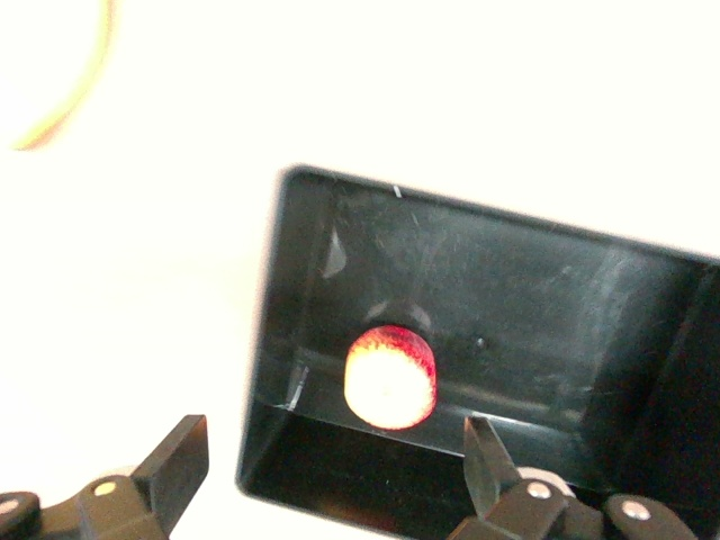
How far would my fingertips travel in a straight line to get to the apple?
Answer:
Distance is 14.6 cm.
How far does the black box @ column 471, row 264 lie from the point of view of this shot?
Answer:
34.4 cm from the camera.
Which way is the black box, left or right of the gripper jaws?
Answer:
Right for the black box.
